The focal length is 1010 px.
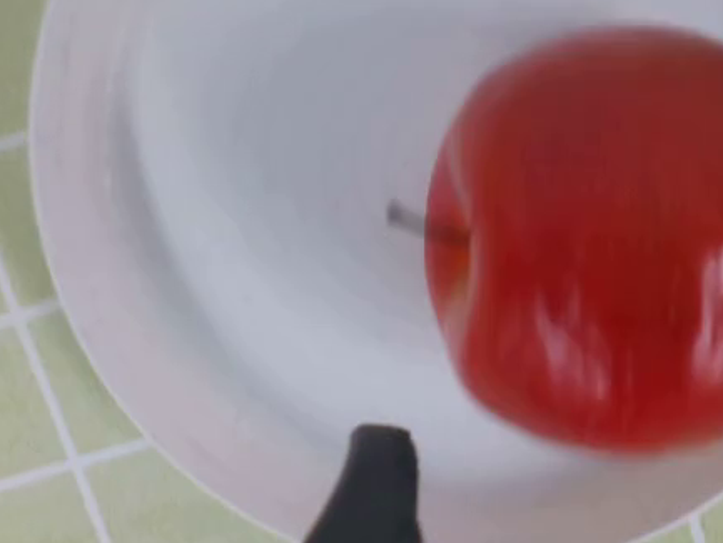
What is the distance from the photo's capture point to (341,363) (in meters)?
0.244

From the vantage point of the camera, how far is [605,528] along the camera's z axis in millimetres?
243

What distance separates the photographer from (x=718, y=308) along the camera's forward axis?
0.170 metres

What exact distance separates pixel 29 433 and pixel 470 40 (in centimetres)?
14.5

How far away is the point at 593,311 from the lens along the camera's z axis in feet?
0.560

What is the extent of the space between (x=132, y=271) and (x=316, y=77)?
63 mm

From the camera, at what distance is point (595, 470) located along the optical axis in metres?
0.246

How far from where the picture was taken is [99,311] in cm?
23.0

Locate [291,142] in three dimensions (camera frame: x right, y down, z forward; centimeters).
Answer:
(-1.6, -3.0, 23.6)

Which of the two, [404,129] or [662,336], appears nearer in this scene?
[662,336]

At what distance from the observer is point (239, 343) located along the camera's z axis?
9.63 inches

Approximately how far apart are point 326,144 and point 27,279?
3.20 inches

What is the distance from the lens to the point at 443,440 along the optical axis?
0.246 metres

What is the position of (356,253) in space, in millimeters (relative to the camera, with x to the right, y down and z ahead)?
(-1, -4, 239)

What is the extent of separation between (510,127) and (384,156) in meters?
0.053

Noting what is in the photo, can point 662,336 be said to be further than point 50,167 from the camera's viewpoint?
No

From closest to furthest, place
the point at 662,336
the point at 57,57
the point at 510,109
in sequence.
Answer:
the point at 662,336
the point at 510,109
the point at 57,57

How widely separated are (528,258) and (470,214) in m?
0.019

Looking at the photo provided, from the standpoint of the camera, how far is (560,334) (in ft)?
0.561

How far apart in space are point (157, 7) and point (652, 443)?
0.143 m

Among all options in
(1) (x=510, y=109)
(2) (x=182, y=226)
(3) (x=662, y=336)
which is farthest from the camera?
(2) (x=182, y=226)

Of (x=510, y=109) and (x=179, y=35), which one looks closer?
(x=510, y=109)

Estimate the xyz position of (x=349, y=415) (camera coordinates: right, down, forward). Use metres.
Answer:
(-0.003, 0.035, 0.246)
